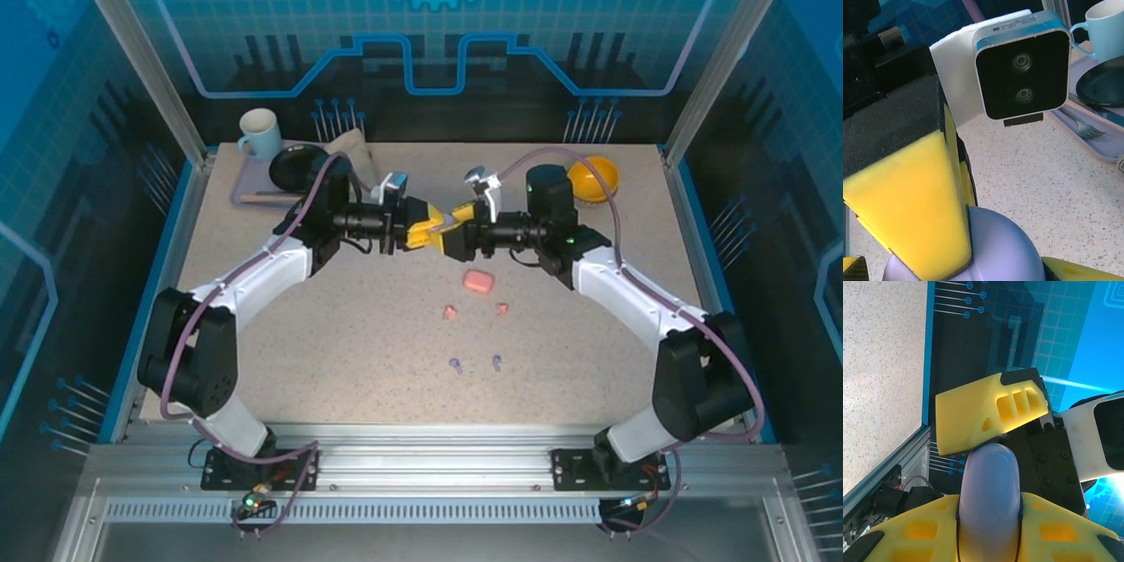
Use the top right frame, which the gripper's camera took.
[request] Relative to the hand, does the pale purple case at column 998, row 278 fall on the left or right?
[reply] right
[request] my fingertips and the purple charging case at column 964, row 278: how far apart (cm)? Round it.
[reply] 2
